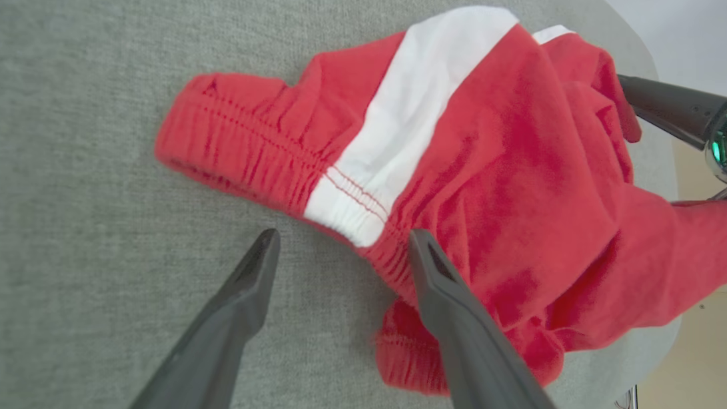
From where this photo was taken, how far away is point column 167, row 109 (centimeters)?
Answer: 8.6 cm
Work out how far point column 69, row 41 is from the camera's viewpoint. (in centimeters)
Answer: 7.4 cm
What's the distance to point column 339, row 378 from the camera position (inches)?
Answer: 4.5 in
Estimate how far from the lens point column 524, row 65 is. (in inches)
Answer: 5.2 in
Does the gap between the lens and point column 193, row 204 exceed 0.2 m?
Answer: No
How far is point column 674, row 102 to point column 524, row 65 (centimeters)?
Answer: 16.3 cm
